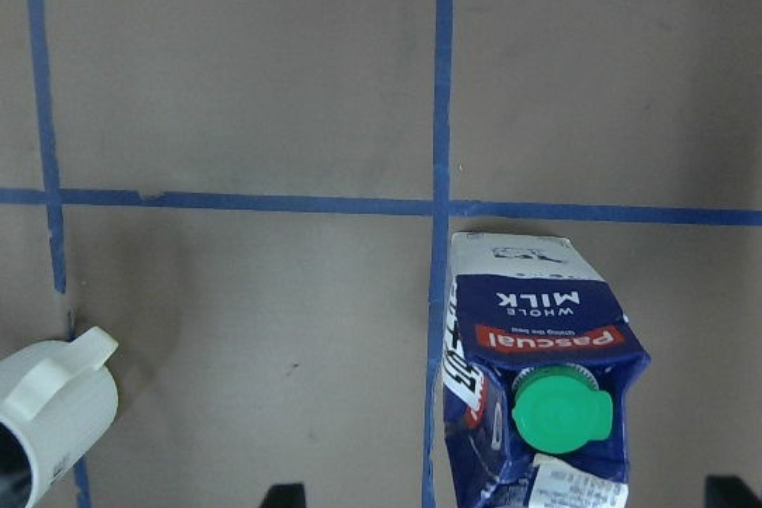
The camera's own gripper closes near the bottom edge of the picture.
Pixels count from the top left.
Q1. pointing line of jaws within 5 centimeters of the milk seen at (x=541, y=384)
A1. Yes

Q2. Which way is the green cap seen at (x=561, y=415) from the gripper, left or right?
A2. Right

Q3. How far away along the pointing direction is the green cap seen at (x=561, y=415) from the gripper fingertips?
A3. 7.4 centimeters

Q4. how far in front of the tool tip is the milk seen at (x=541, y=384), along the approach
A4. 7.4 centimeters

